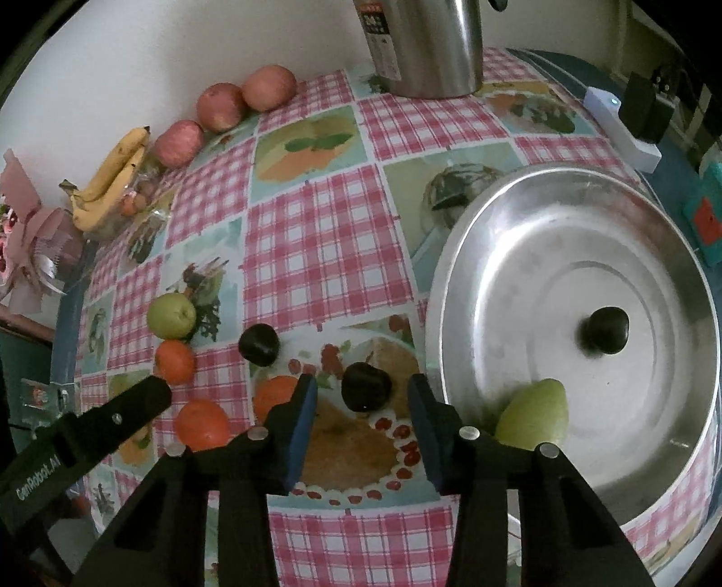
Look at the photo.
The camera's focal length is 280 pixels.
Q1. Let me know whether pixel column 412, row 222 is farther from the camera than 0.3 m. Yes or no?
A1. No

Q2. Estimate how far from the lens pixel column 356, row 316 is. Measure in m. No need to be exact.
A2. 0.17 m

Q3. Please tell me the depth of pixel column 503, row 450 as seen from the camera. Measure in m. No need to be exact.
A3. 0.07 m

